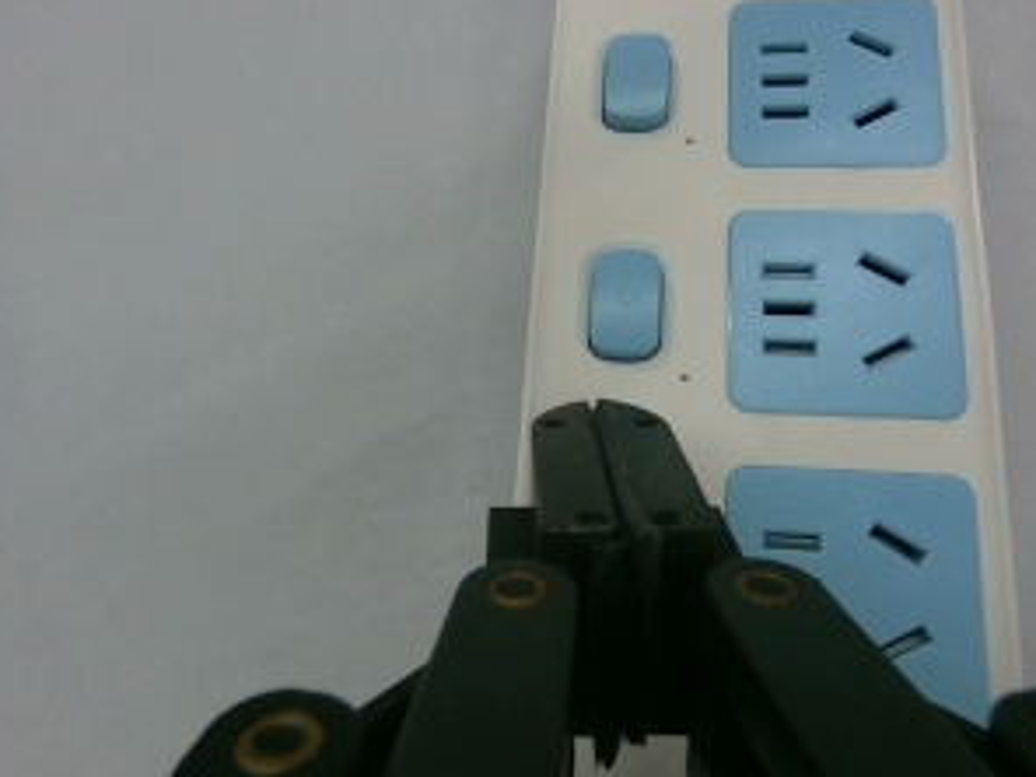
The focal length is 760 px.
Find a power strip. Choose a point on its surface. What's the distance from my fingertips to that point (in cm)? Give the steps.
Where the fingertips would meet: pixel (601, 456), depth: about 11.2 cm
Power strip: pixel (761, 299), depth: about 11.8 cm
Forward = object depth - fingertip depth = 11.8 - 11.2 = 0.6 cm
Right of the fingertips: about 2.6 cm
Down from the fingertips: about -2.4 cm
Straight-line distance = sqrt(forward^2 + right^2 + down^2) = sqrt(0.6^2 + 2.6^2 + (-2.4)^2) = 3.6 cm
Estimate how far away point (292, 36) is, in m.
0.184
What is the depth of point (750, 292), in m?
0.118
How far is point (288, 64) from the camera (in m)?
0.181
